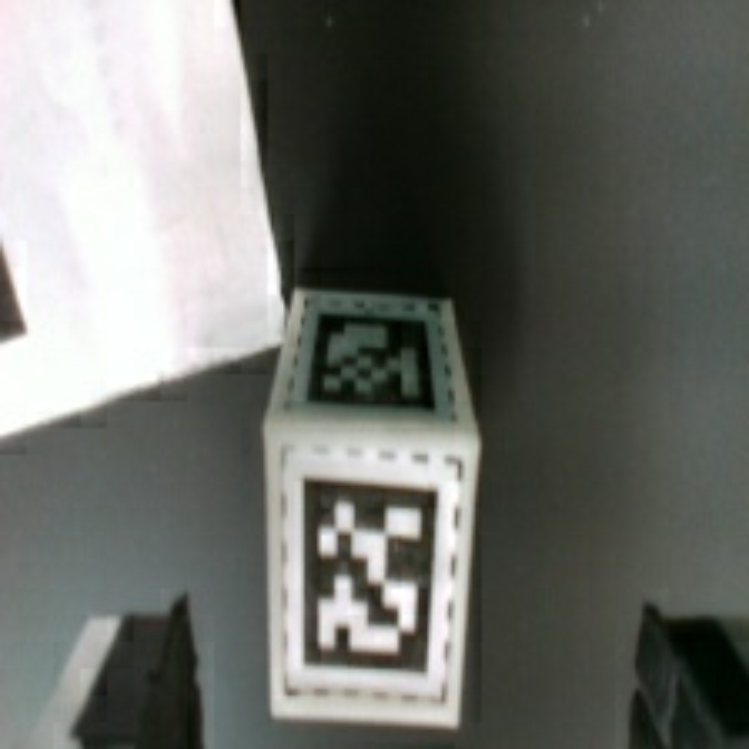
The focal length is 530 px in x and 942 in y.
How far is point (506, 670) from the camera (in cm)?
12.7
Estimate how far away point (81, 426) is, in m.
0.111
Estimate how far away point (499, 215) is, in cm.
10.1
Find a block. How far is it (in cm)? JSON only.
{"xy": [372, 443], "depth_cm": 7.7}
